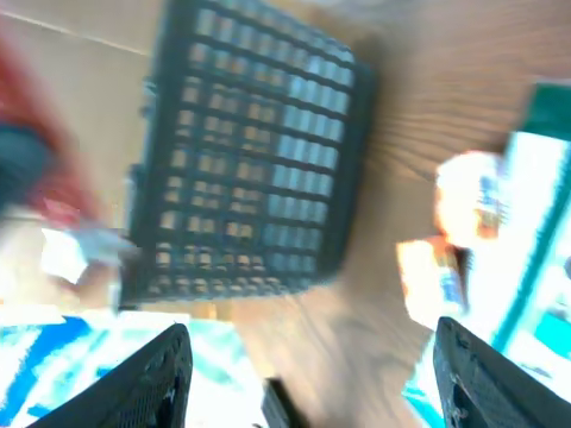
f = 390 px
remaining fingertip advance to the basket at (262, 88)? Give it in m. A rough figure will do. Close to 0.40 m.
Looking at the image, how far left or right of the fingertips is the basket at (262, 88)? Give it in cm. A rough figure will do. From here, 5 cm to the left.
